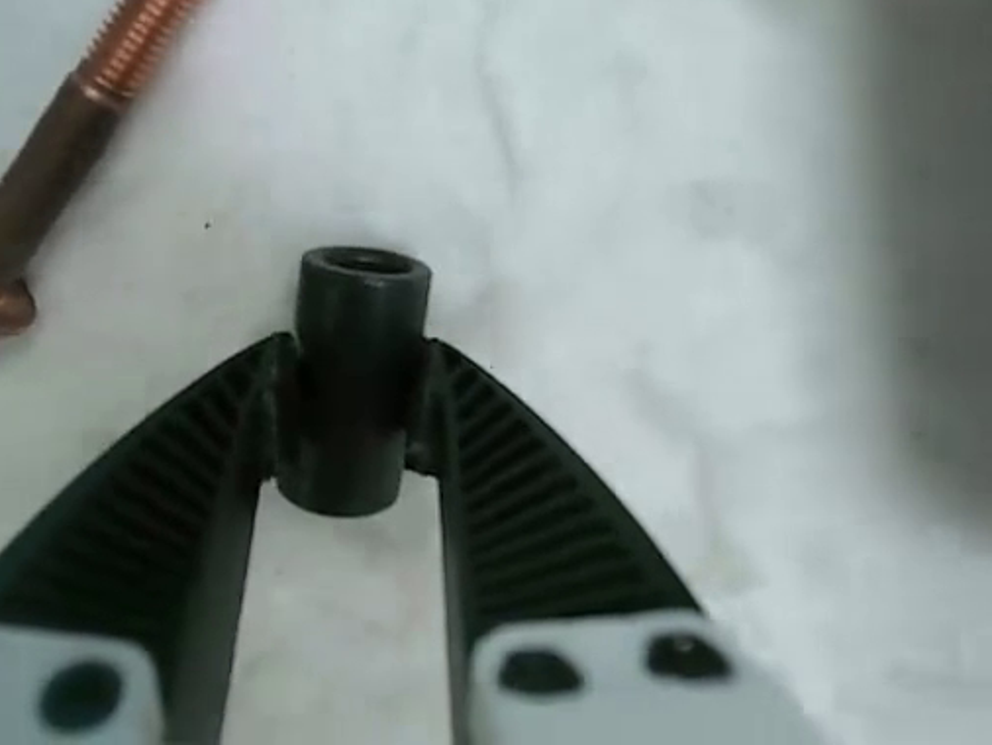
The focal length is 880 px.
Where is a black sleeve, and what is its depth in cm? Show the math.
Position in the image: (359, 373)
Endpoints: (333, 516), (371, 248)
Size in the image = sqrt((371 - 333)^2 + (516 - 248)^2) = 271 px
True size: about 3.7 cm
Depth = focal length * true size / size in the image = 880 * 3.7 / 271 = 12.0 cm
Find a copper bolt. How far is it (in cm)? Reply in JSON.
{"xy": [67, 138], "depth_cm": 11.4}
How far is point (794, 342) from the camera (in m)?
0.101
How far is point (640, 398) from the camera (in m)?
0.108
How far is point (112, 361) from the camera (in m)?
0.128
